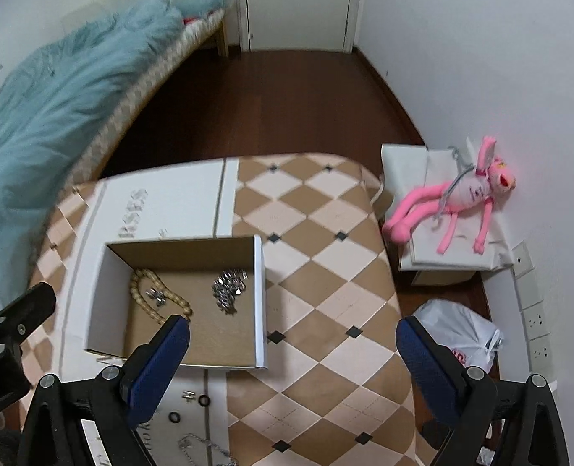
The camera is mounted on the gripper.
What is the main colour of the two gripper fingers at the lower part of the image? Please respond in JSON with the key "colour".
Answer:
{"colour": "black"}
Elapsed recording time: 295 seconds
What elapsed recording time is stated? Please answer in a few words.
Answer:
295 seconds
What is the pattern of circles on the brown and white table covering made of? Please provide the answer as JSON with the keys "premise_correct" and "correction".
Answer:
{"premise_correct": false, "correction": "The brown and white table covering has a pattern of diamonds or checks, not circles."}
Checking: how far is the spot at (111, 370) from my camera right now?
Answer:
From where the picture was taken, the spot at (111, 370) is about 0.061 m away.
Determine whether the pink plush toy at (458, 199) is located at a distance greater than 0.5 m from the camera.
Answer:
yes
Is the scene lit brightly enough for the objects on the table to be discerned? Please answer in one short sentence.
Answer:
Yes, the scene is lit well enough for the objects on the table to be discerned.
I want to know how far the spot at (183, 196) is from the camera.
Answer:
In this image, the depth of the spot at (183, 196) is roughly 0.357 m.
